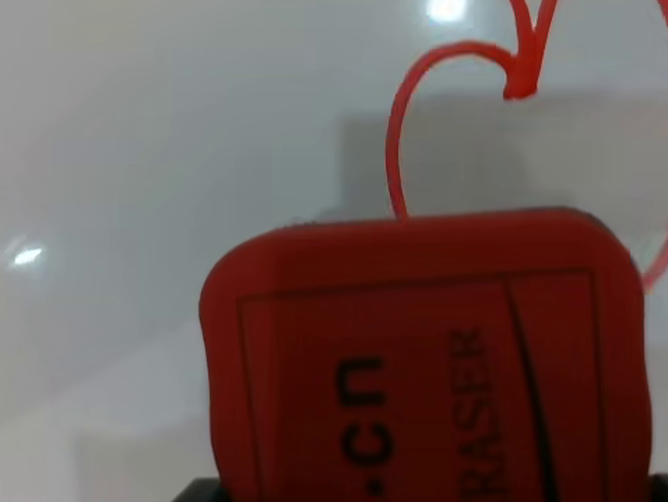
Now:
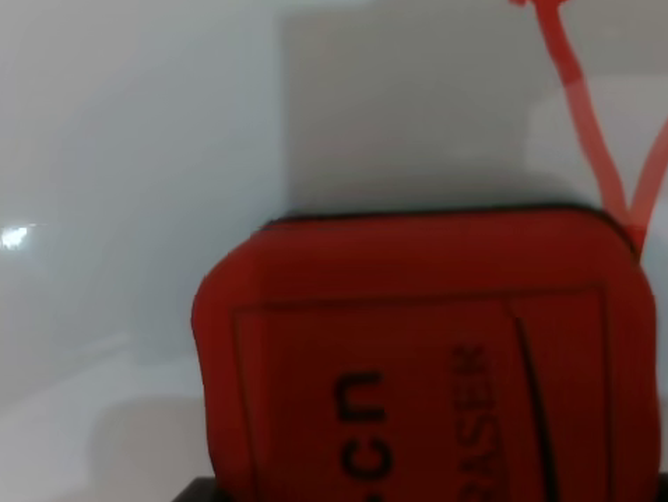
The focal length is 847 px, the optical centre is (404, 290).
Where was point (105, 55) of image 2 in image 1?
out of view
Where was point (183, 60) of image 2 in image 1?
out of view
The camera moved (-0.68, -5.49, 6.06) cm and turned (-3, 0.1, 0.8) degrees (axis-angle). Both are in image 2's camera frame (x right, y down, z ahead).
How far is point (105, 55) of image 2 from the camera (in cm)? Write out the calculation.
In image 1: out of view, so can't triangulate
Depth ≈ 10.8 cm
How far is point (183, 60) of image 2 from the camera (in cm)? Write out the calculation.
In image 1: out of view, so can't triangulate
Depth ≈ 10.8 cm
